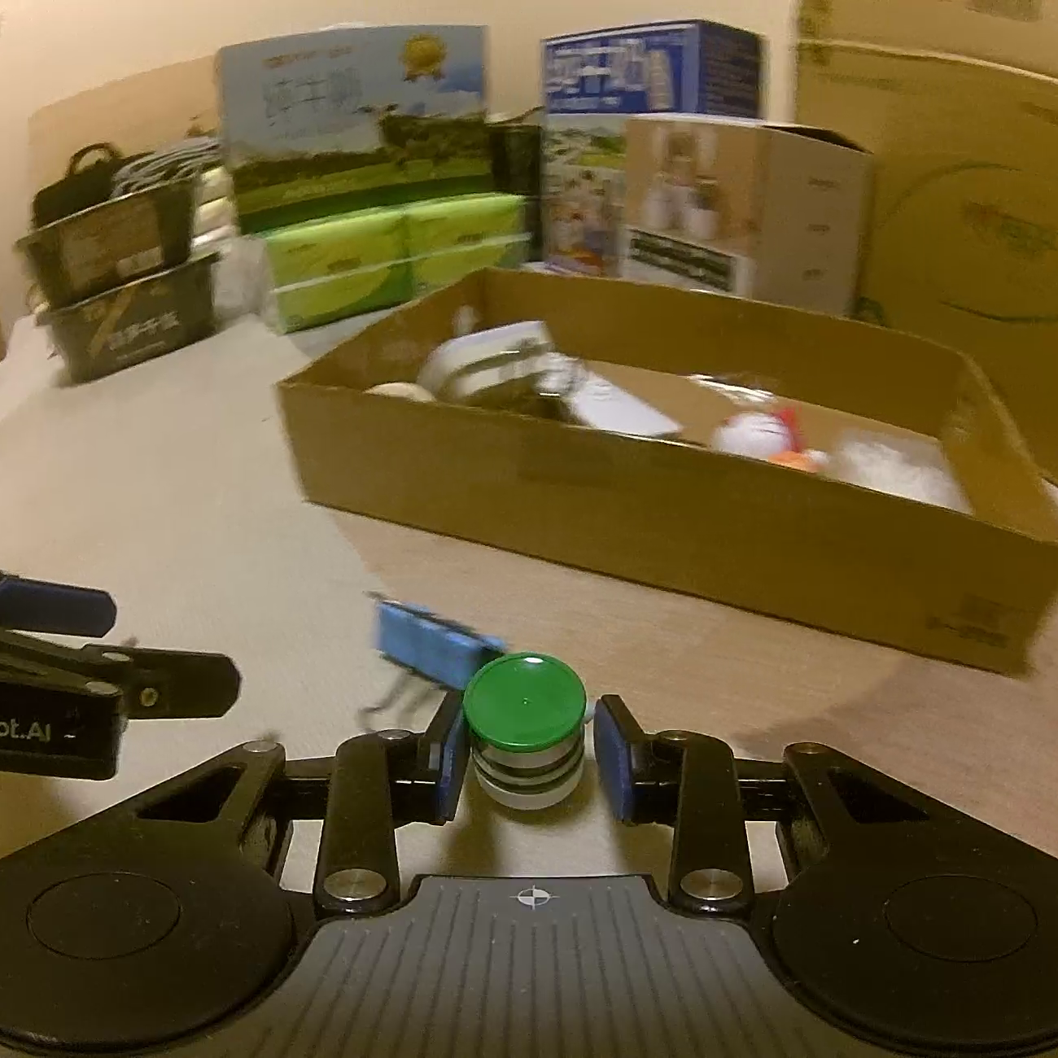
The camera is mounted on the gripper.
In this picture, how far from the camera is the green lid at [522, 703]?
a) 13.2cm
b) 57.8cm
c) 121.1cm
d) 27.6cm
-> a
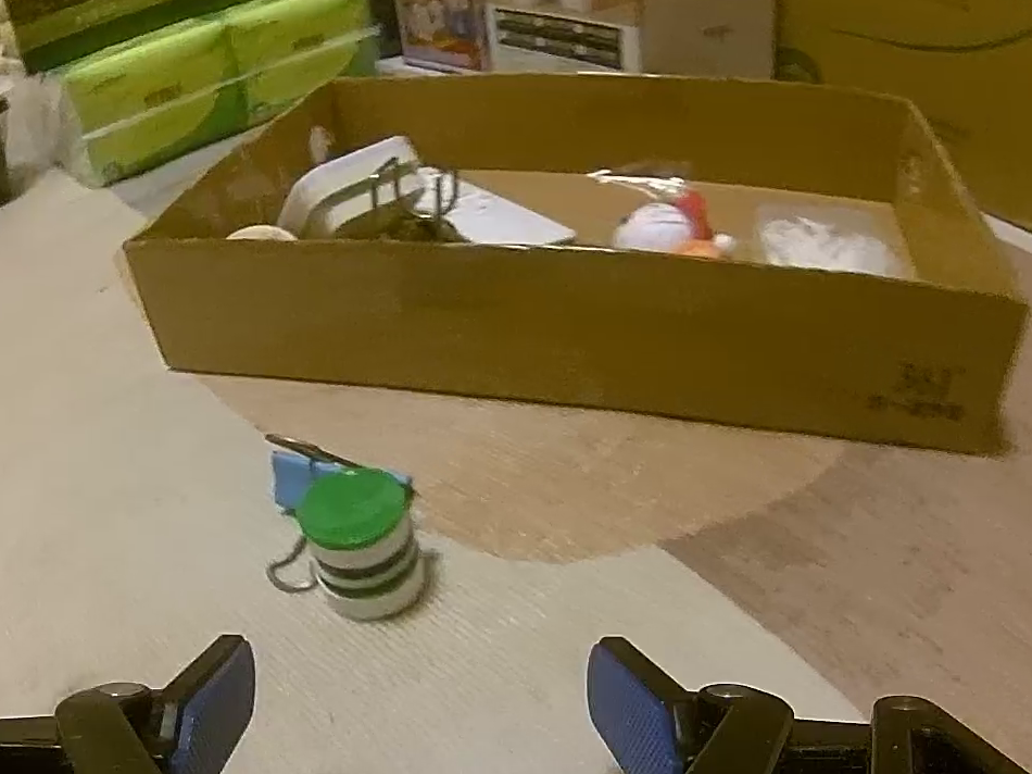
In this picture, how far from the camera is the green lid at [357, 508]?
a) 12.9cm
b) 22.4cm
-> b
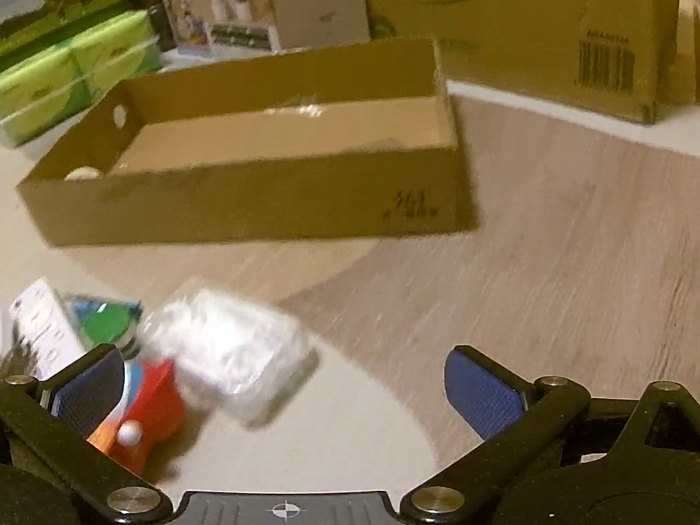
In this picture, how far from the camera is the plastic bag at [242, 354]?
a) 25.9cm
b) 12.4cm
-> a
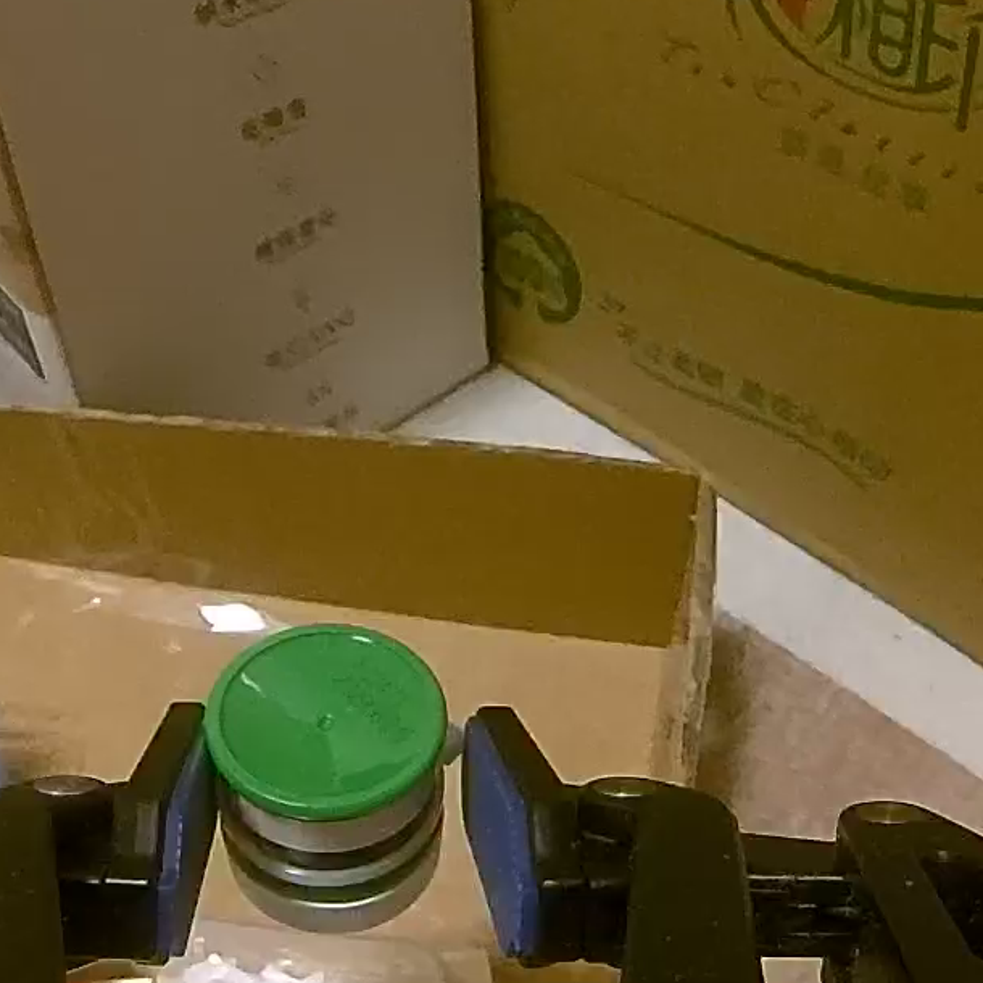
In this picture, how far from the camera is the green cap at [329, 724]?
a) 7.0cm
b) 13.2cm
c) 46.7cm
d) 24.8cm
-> b
